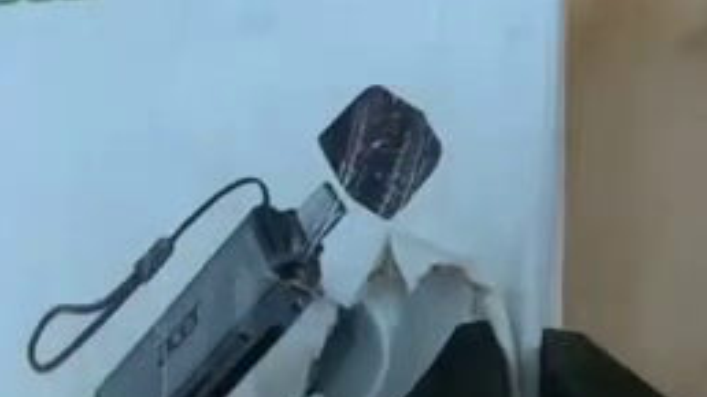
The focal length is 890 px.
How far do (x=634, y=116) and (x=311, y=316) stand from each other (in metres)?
0.06

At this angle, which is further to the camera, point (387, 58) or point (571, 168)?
point (571, 168)

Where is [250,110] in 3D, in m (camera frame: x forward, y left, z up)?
(0.126, 0.014, 0.012)

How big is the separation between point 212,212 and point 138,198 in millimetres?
12

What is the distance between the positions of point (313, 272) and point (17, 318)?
4.6cm

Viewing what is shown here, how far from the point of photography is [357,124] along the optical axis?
0.394 ft

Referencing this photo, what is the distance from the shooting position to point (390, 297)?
114mm

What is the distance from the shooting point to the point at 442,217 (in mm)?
113

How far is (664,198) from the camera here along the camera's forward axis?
0.14 metres

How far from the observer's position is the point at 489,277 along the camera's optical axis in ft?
0.36

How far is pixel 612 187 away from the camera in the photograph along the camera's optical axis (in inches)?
5.50

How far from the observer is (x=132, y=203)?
0.426 ft

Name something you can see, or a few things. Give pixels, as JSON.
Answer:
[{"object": "cable adapter", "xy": [209, 146]}]

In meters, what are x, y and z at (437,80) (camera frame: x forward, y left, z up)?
(0.117, -0.011, 0.015)

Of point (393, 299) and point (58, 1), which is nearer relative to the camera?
point (393, 299)

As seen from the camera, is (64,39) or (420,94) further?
(64,39)

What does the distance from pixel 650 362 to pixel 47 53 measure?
0.10m

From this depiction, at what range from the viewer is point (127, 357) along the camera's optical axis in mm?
126
